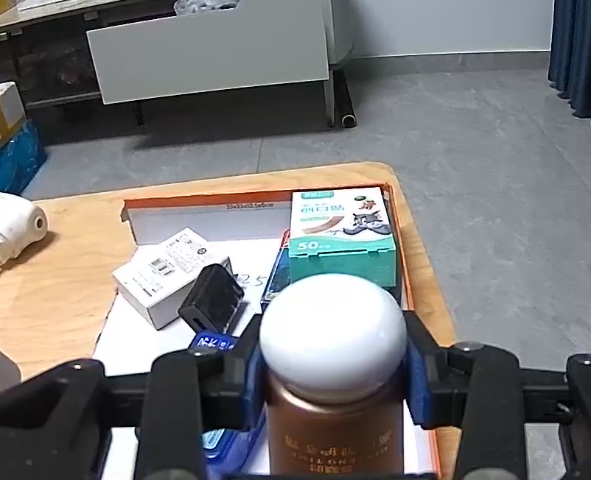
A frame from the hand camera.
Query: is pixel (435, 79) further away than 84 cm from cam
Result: yes
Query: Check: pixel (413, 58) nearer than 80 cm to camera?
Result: no
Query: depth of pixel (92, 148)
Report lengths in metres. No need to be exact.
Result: approx. 1.55 m
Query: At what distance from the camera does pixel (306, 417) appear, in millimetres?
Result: approx. 106 mm
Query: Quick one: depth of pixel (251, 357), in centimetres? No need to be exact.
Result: approx. 11 cm
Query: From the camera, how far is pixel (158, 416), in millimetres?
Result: approx. 76 mm
